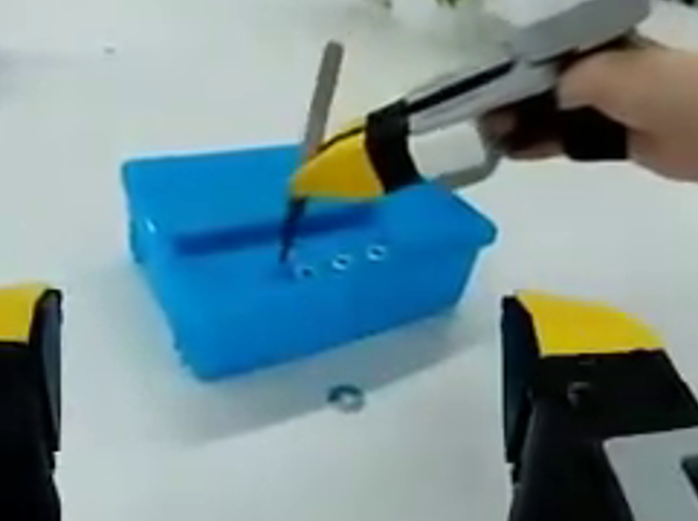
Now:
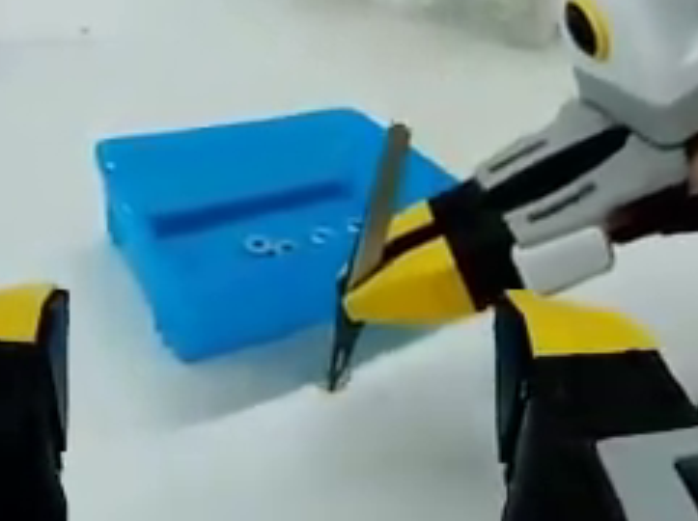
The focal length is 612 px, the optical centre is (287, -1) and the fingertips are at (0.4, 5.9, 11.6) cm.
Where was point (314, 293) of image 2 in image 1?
[332, 315]
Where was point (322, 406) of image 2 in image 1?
[340, 424]
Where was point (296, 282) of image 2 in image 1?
[316, 305]
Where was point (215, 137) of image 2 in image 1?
[241, 160]
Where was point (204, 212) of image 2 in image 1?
[227, 234]
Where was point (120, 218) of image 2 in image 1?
[143, 236]
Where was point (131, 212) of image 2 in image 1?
[155, 231]
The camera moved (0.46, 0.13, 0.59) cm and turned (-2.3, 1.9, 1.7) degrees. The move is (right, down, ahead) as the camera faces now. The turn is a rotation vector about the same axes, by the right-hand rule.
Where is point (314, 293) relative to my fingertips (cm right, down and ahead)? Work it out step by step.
Match in image 1: (332, 315)
Lens distortion: too large to triangulate
Depth ~ 24.8 cm
Right of the camera ~ 1.2 cm
Down from the camera ~ 13.0 cm
Offset = (right, down, depth) - fingertips = (1.2, 13.0, 24.8) - (0.4, 5.9, 11.6) = (0.8, 7.1, 13.2) cm
Between the fingers? no
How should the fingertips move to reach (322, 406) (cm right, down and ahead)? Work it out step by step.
Match in image 1: (340, 424)
Lens distortion: too large to triangulate
Depth ~ 21.3 cm
Right of the camera ~ 1.5 cm
Down from the camera ~ 16.9 cm
Offset = (right, down, depth) - fingertips = (1.5, 16.9, 21.3) - (0.4, 5.9, 11.6) = (1.1, 11.0, 9.7) cm
Between the fingers? no
